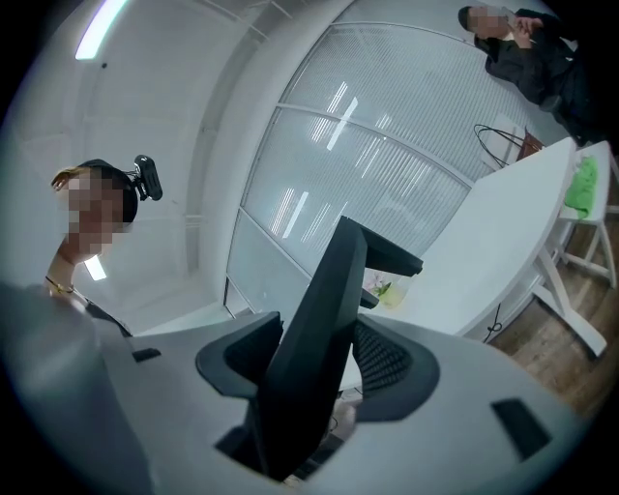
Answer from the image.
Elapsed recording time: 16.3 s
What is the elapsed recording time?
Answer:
16.3 s
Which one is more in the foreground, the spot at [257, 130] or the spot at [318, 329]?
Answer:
Of the spot at [257, 130] and the spot at [318, 329], the camera is closer to the spot at [318, 329].
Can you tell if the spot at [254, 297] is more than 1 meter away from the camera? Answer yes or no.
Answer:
yes
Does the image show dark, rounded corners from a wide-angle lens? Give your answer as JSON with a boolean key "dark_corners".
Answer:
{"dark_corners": true}
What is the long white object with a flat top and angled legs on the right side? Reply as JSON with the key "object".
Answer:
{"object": "table"}
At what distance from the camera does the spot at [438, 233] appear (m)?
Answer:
The depth of the spot at [438, 233] is 0.62 meters.
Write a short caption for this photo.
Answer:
Fisheye view of two people in a white room
